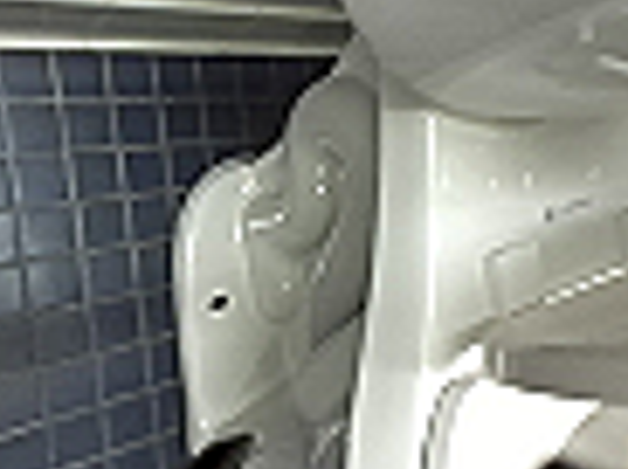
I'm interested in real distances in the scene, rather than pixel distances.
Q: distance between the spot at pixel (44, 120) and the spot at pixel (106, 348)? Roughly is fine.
Around 23 cm.

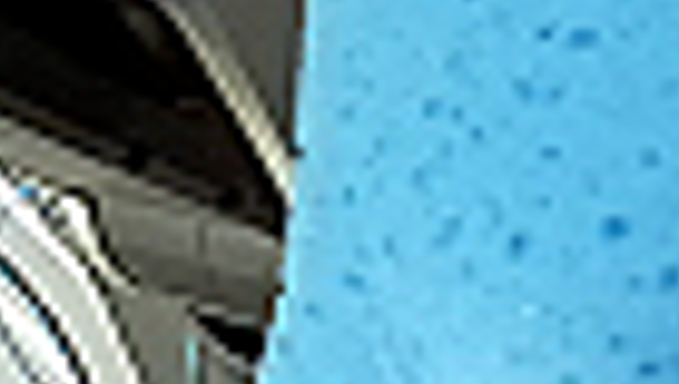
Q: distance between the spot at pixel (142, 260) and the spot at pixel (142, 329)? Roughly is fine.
Around 17 cm.

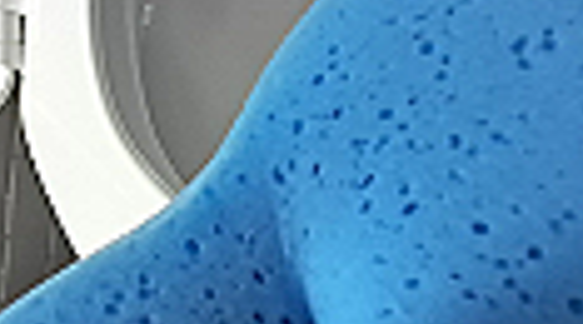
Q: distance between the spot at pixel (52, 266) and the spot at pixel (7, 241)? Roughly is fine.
Around 12 cm.

